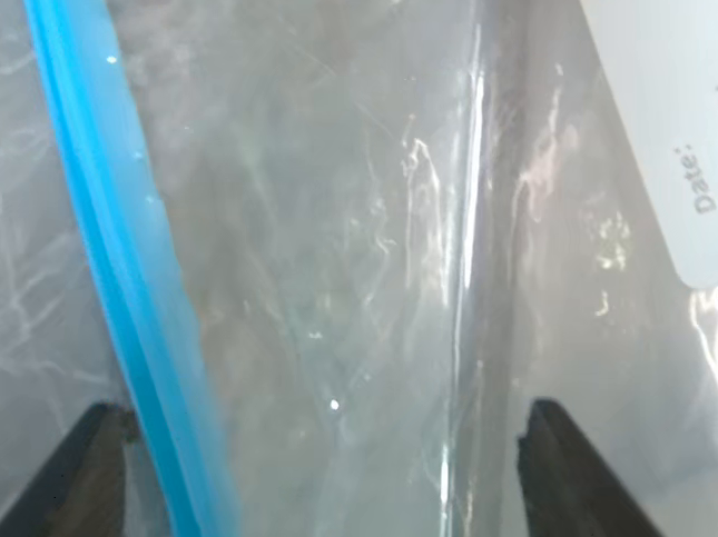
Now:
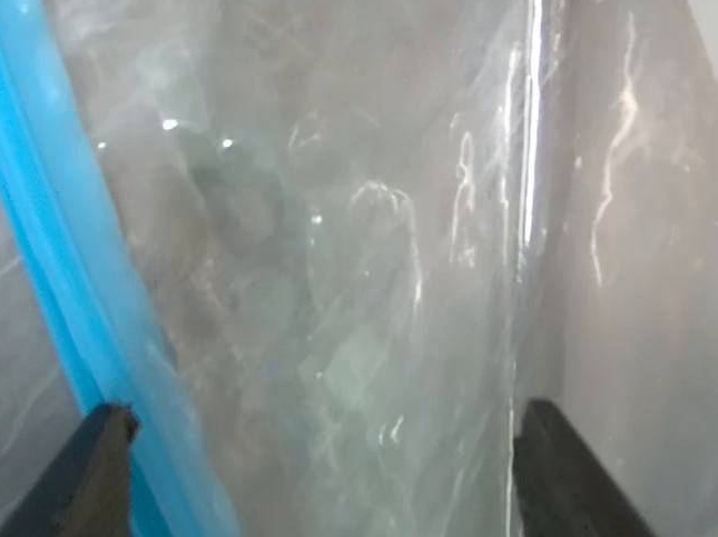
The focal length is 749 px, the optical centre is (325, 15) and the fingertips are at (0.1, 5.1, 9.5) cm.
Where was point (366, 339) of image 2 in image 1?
[352, 317]
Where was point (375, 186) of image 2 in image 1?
[367, 191]
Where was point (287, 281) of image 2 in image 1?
[295, 265]
